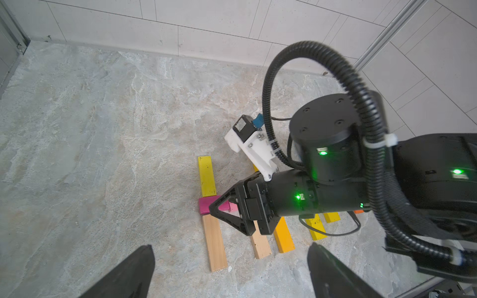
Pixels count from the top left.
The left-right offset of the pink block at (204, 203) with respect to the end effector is 2.1 inches to the left.
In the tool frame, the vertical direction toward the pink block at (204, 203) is down.
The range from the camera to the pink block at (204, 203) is 12.9 inches.
